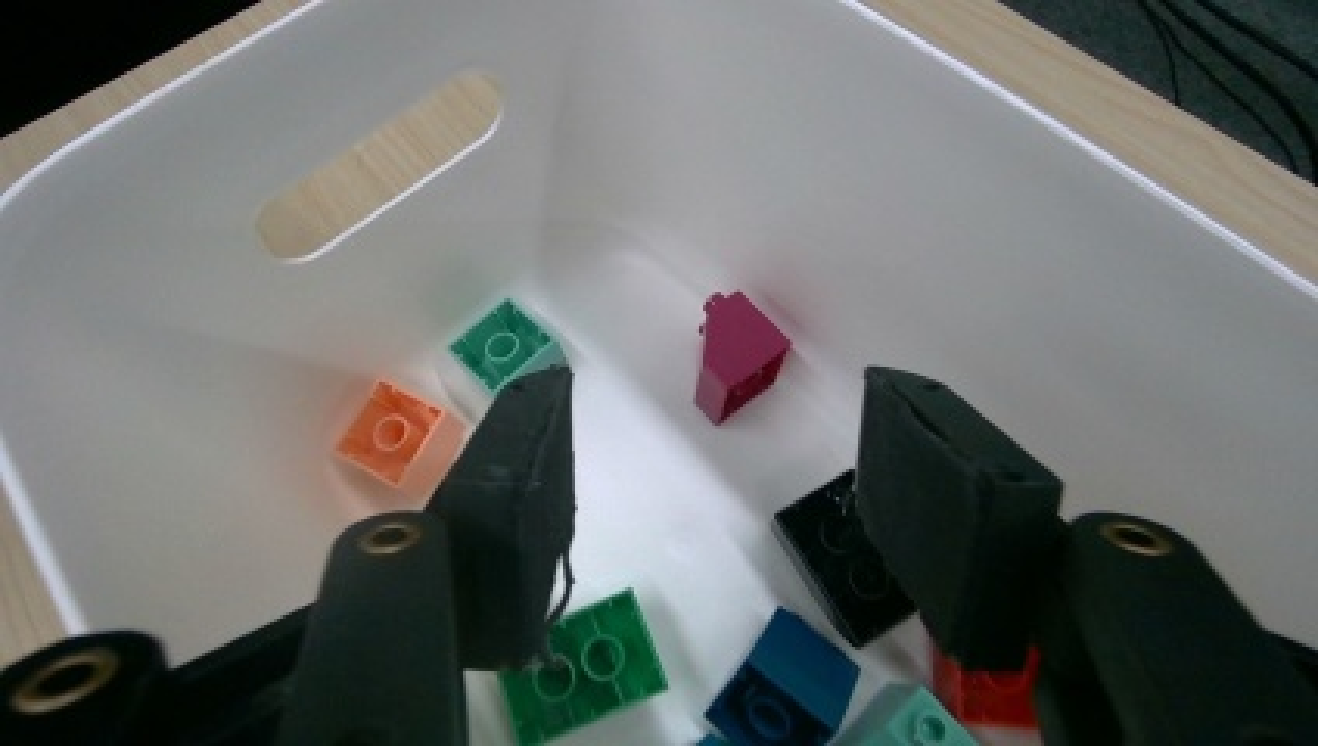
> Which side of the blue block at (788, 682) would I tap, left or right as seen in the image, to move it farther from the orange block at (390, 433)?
left
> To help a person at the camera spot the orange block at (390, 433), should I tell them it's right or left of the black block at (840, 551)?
left
